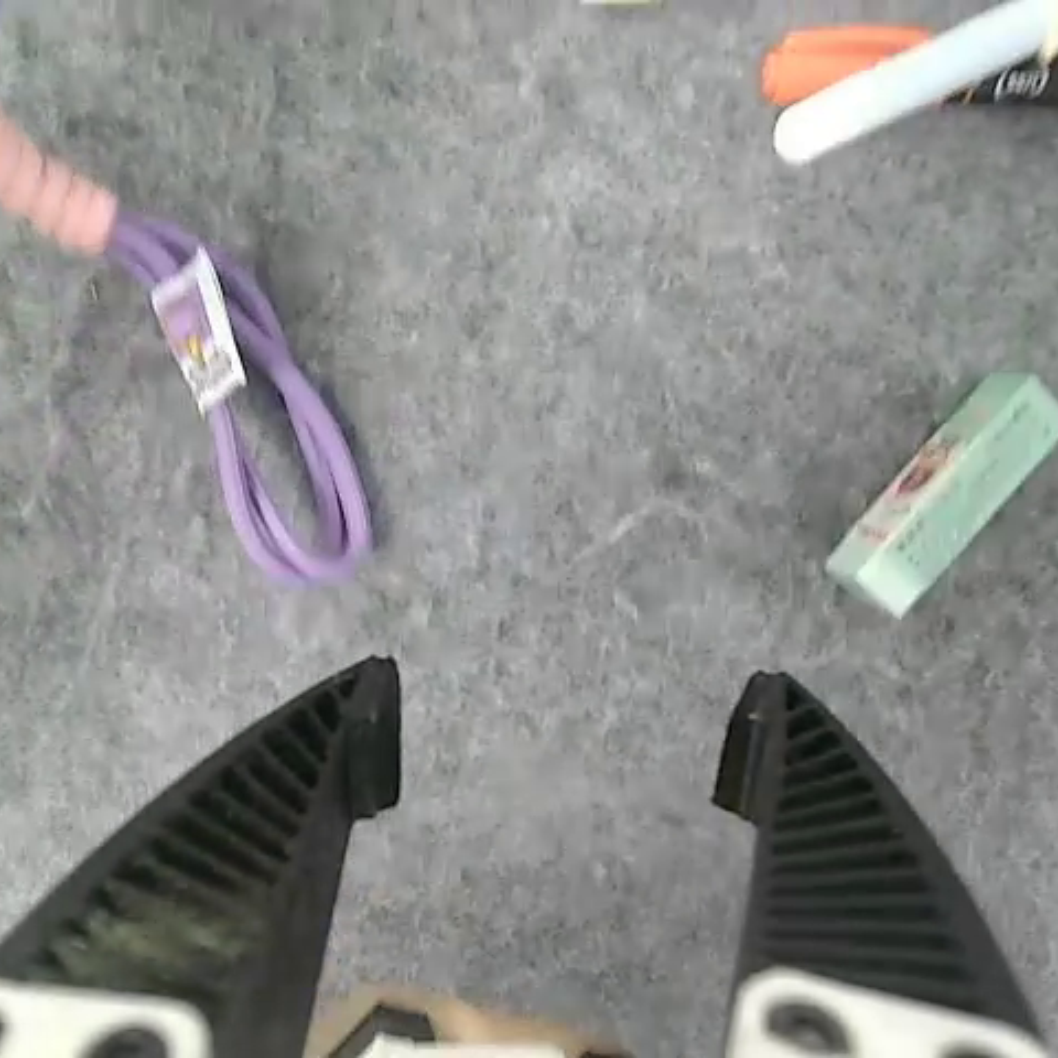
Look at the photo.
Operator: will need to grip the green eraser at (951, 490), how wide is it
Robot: roughly 2.1 centimeters
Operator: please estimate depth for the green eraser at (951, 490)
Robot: roughly 22.5 centimeters
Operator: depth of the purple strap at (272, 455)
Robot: roughly 24.4 centimeters
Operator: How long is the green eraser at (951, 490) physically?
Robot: roughly 6.1 centimeters
